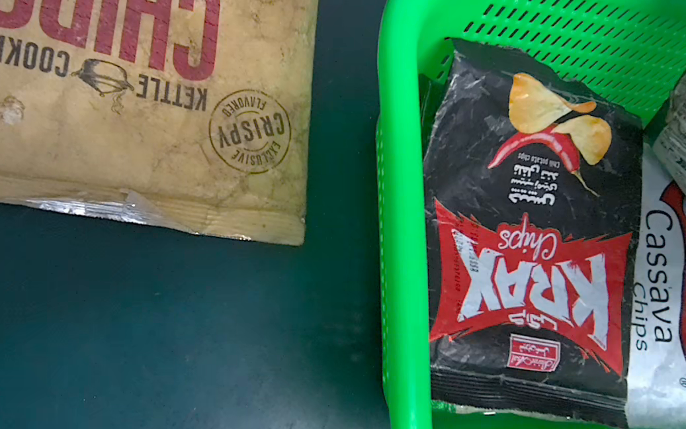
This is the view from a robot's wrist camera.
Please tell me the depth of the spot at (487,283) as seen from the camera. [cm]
~24.2 cm
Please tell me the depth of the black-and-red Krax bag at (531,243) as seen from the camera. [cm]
~24.5 cm
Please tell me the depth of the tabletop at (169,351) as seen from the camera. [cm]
~21.8 cm
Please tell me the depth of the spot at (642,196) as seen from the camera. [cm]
~27.4 cm
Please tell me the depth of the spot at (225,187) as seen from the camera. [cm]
~23.1 cm
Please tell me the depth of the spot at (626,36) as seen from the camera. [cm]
~25.3 cm
